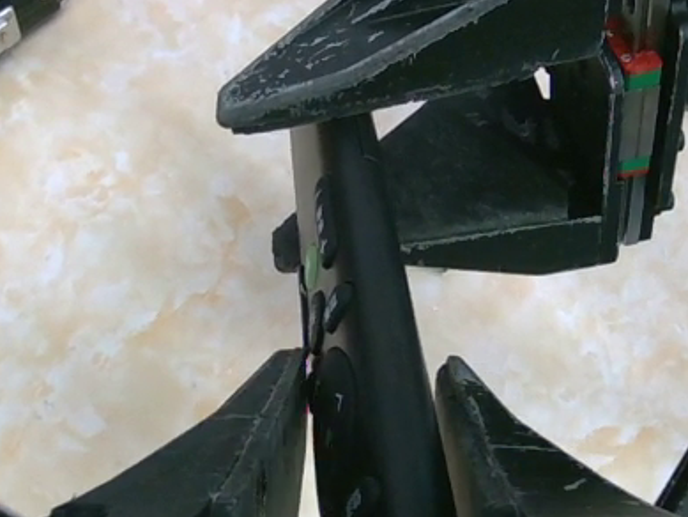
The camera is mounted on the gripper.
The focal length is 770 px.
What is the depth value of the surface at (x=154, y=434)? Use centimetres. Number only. 36.4
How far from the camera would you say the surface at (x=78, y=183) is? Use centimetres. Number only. 40.8
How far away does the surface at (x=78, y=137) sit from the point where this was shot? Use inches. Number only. 16.5
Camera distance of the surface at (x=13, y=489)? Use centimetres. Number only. 34.2
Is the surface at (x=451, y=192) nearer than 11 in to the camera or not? yes
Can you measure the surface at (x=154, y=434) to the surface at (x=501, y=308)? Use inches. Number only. 7.9
